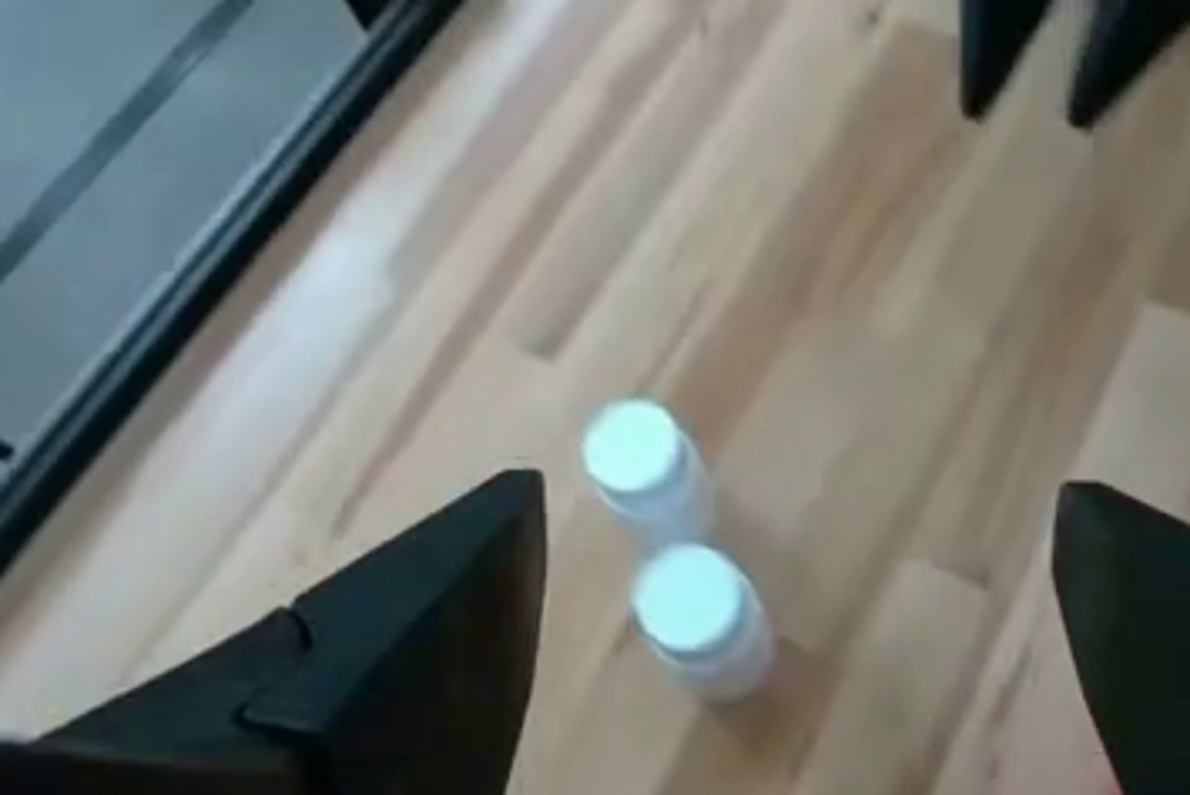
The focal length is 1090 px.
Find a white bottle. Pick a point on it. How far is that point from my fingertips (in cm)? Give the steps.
Where the fingertips would meet: pixel (819, 539), depth ~ 11.0 cm
White bottle: pixel (698, 608), depth ~ 35.8 cm
Forward = object depth - fingertip depth = 35.8 - 11.0 = 24.8 cm
Right of the fingertips ~ -1.7 cm
Down from the fingertips ~ 6.6 cm
Total distance = sqrt(forward**2 + right**2 + down**2) = sqrt(24.8**2 + (-1.7)**2 + 6.6**2) = 25.7 cm
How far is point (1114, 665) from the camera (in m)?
0.094
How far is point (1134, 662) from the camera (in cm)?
9.0
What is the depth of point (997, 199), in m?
0.499
